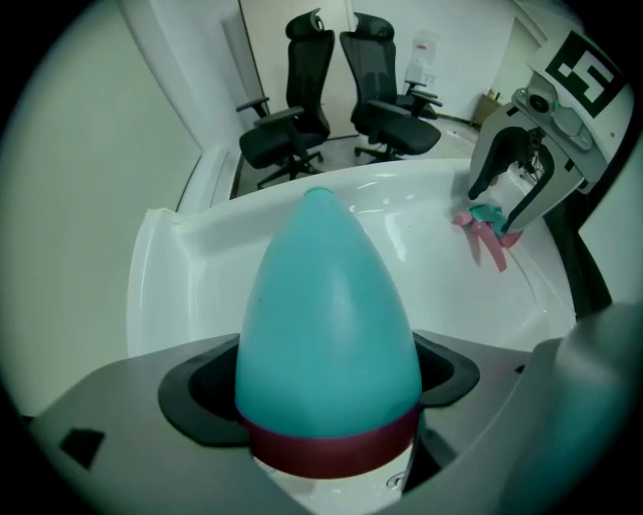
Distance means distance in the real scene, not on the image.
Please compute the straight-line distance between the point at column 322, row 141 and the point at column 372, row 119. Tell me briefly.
I'd say 13.8 in.
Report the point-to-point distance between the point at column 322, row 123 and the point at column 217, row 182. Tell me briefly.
roughly 37.0 in
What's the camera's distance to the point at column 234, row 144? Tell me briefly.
It's about 50.0 in away.
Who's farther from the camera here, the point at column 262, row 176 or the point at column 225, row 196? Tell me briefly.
The point at column 262, row 176 sits farther back.
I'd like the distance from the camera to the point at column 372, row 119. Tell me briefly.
27.2 in.
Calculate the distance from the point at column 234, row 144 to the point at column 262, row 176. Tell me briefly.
22.2 in
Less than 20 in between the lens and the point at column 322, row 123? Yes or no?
no
